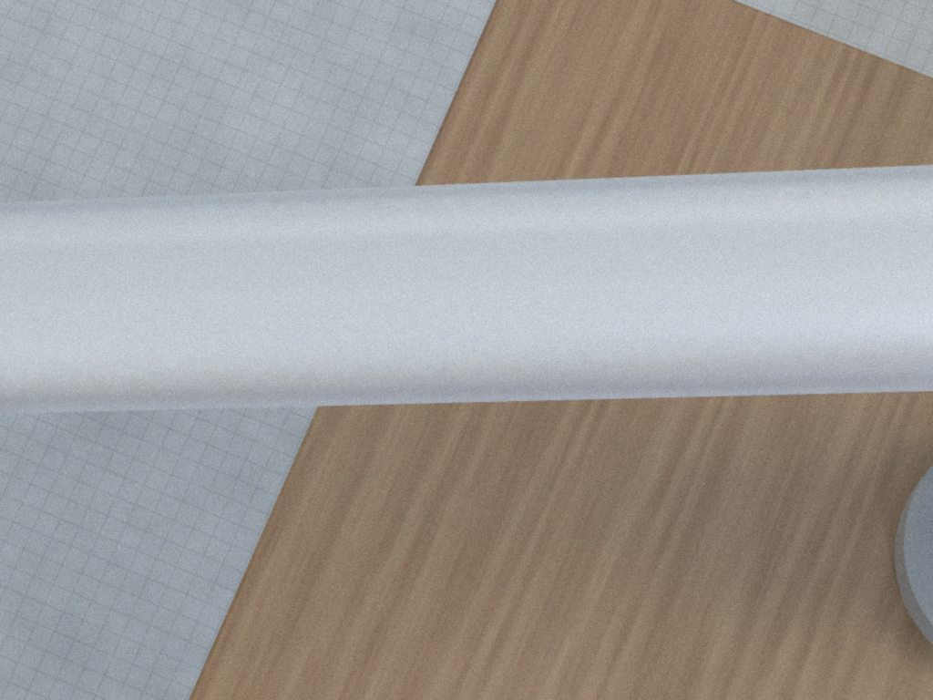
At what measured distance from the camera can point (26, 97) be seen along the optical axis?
228.1cm

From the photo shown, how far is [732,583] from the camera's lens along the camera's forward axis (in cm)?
130.2

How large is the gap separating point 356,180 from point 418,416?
0.963 meters

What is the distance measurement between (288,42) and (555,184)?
57.83 inches

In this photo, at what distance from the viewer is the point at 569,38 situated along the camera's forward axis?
1.365 metres

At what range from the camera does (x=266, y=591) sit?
1.300 meters

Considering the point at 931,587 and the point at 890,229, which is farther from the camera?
the point at 931,587

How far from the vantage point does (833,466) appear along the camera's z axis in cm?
131.6

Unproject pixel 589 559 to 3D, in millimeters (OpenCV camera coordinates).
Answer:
(57, 96, 1305)

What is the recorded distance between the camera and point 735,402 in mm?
1323

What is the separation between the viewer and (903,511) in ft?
4.266

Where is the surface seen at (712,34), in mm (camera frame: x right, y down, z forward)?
(119, -152, 1366)

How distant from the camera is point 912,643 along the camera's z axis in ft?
4.253

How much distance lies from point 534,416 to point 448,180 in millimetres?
122

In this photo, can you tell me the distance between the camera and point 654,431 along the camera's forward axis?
1.319 meters

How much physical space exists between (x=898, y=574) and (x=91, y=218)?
1.796 ft

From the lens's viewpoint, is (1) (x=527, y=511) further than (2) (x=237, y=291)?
Yes

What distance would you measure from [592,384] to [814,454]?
0.495 m

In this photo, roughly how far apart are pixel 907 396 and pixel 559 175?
19.4 centimetres

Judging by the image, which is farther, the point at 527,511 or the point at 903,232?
the point at 527,511

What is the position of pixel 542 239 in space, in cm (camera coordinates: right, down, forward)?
(2.2, -3.2, 82.9)
